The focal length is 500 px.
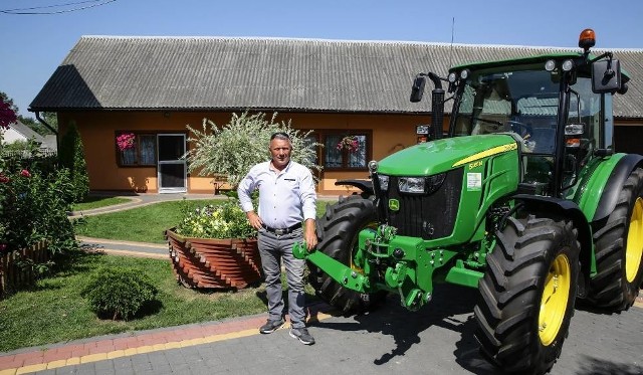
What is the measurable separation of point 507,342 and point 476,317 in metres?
0.27

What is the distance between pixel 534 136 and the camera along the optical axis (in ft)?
17.0

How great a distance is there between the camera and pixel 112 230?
394 inches

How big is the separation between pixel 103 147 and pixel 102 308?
12049 mm

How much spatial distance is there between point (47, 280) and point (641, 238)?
24.2 feet

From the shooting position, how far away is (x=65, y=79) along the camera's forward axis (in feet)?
53.2

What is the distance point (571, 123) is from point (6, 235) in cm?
686

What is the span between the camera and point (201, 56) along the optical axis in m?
18.1

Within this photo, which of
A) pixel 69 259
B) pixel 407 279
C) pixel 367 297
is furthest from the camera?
pixel 69 259

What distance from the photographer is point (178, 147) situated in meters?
16.2

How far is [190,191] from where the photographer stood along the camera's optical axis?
16234 millimetres

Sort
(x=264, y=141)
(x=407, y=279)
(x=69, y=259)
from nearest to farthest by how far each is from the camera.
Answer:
1. (x=407, y=279)
2. (x=69, y=259)
3. (x=264, y=141)

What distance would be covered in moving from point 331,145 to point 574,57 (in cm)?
1186

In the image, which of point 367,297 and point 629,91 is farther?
point 629,91

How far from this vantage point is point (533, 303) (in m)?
3.66

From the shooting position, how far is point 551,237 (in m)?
3.90

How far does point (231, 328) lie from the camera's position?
196 inches

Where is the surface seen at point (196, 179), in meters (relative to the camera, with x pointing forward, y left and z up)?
(16.17, 4.02, 0.26)

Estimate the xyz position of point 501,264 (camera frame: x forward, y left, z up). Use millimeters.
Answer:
(3842, -1378, -591)

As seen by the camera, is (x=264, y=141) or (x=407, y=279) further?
(x=264, y=141)

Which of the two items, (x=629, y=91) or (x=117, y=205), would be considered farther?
(x=629, y=91)

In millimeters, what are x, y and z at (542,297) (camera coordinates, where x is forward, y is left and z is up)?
(3863, -1695, -842)

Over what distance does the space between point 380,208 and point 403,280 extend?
0.84m
